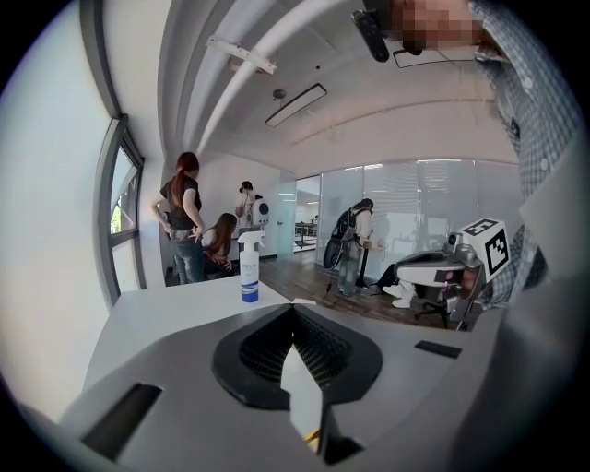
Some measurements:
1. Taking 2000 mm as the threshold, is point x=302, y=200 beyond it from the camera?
yes
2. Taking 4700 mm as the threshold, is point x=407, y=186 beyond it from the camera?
no
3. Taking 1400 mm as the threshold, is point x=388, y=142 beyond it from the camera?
yes
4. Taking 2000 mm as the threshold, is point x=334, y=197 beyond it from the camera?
yes
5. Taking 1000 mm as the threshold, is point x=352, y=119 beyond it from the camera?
yes
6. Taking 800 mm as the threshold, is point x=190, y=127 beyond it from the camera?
yes
